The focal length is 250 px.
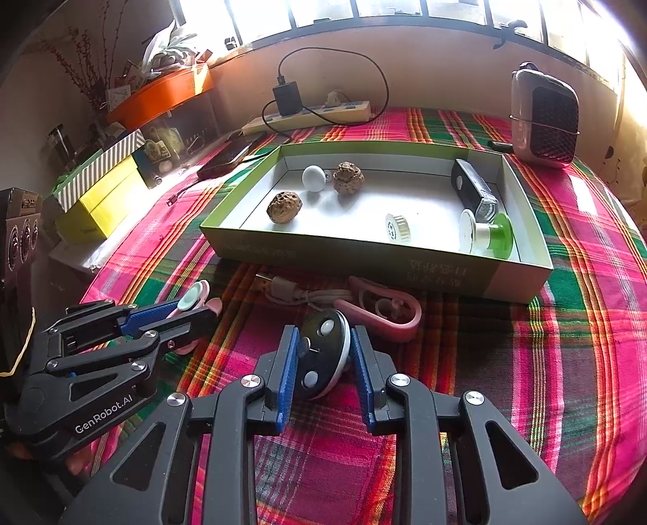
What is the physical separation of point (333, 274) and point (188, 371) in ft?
0.387

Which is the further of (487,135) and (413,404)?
(487,135)

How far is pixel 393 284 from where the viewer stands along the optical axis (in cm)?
14.9

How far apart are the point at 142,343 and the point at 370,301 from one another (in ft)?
0.404

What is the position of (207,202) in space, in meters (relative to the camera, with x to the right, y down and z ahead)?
(-0.146, -0.087, 0.284)

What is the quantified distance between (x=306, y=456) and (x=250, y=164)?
1.166ft

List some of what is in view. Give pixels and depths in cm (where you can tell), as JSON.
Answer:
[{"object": "yellow box", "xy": [101, 202]}, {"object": "small heater", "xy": [544, 117]}, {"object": "open green box", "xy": [364, 255], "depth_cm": 13.7}, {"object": "USB plug", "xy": [286, 290], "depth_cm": 15.0}]

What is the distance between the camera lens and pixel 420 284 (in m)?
0.141

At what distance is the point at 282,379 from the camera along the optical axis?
0.264 ft

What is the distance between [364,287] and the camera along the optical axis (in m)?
0.138

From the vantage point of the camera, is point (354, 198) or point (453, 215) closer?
point (453, 215)

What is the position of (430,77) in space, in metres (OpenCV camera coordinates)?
(0.221, -0.394, 0.355)

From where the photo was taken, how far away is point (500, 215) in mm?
130

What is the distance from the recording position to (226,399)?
6.7 centimetres

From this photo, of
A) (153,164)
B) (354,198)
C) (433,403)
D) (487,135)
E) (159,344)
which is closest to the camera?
(433,403)

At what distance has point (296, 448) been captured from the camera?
0.328ft

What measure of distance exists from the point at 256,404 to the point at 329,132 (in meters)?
0.398

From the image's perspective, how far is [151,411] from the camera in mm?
119
